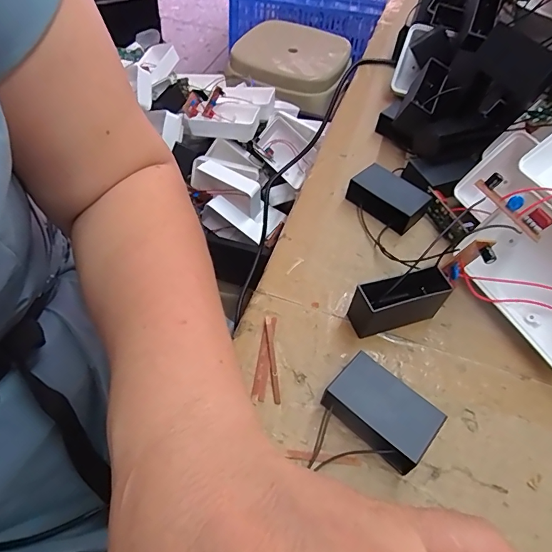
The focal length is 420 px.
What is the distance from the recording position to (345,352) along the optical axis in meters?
0.227

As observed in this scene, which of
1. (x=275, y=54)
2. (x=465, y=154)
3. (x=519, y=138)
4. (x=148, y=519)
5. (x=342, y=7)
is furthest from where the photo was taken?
(x=342, y=7)

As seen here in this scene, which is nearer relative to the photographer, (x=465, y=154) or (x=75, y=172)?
(x=75, y=172)

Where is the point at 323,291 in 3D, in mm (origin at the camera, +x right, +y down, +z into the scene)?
(28, 9, 249)

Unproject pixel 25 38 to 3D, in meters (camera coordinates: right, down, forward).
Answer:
(-0.101, -0.096, 0.172)

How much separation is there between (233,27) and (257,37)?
1.655 feet

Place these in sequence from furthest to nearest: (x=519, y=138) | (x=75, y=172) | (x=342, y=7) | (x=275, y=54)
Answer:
(x=342, y=7) → (x=275, y=54) → (x=519, y=138) → (x=75, y=172)

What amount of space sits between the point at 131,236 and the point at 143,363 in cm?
8.0

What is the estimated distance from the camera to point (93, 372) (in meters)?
0.331

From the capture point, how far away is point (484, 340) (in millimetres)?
237

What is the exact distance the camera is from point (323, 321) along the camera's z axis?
237 millimetres

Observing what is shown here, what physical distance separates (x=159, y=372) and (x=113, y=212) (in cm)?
10.5

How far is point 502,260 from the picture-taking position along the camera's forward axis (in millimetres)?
262

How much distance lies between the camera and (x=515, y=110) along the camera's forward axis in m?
0.322

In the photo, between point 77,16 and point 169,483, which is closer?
point 169,483

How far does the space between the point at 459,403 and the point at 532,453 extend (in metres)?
0.038

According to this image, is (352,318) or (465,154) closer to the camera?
(352,318)

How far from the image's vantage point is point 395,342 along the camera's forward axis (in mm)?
232

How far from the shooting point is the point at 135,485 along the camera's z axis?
0.126 meters

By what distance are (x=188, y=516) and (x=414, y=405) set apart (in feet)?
0.384

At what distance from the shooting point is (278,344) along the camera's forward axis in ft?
0.743

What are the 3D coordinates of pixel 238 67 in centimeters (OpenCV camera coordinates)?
(-9.2, -51.6, 105.1)

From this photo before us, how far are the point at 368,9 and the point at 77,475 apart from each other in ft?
5.502
